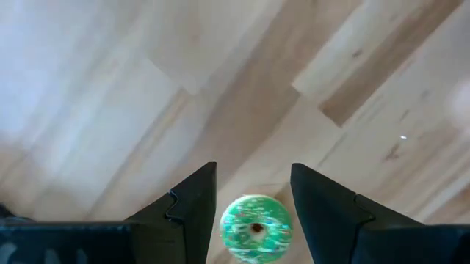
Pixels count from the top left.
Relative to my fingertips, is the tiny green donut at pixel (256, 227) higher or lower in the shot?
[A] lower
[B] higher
A
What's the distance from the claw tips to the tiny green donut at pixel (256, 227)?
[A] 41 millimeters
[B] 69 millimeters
B
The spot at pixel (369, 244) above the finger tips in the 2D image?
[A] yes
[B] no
B
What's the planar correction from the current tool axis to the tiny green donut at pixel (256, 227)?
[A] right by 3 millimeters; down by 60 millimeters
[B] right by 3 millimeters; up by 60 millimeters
A
